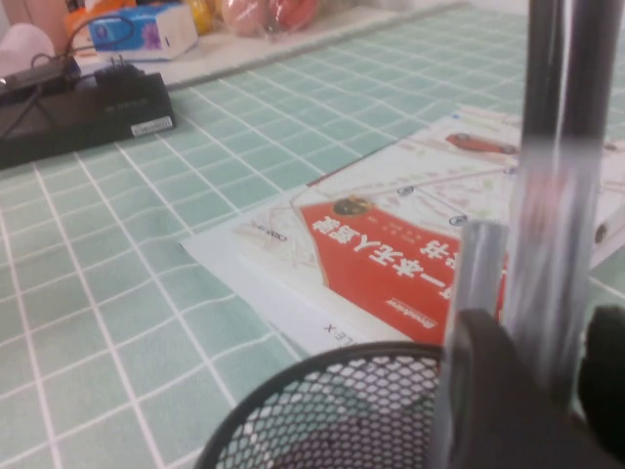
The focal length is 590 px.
Q1. Tell me the distance between the camera and point (42,90).
(A) 23.9 inches (B) 4.1 inches (C) 7.4 inches (D) 13.3 inches
A1. (A) 23.9 inches

Q2. Give me the range from the camera to point (624,159).
(A) 27.9 inches (B) 15.5 inches (C) 4.8 inches (D) 8.6 inches
A2. (B) 15.5 inches

Q3. I want to know how far point (492,61) is from the camera.
(A) 25.8 inches (B) 39.2 inches
A3. (A) 25.8 inches

Q4. From the viewpoint of this shot, is point (484,204) under 6 inches away?
(A) No (B) Yes
A4. (A) No

